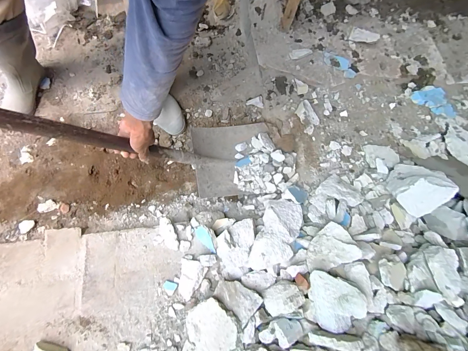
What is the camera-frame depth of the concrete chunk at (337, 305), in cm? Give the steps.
Edges: (337, 277), (337, 333)
Actual span parallel to the image plane ≈ 12.7 cm
Span in pixels = 333 - 277 = 56 px
Focal length ≈ 260 px
Distance from the camera = focal length × actual span / span in pixels = 260 × 12.7 / 56 = 59.0 cm
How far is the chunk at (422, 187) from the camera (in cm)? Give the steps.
Edges: (397, 164), (440, 206)
Actual span parallel to the image plane ≈ 16.6 cm
Span in pixels = √((440 - 397)² + (206 - 164)²) = 60 px
Distance from the camera = focal length × actual span / span in pixels = 260 × 16.6 / 60 = 71.9 cm
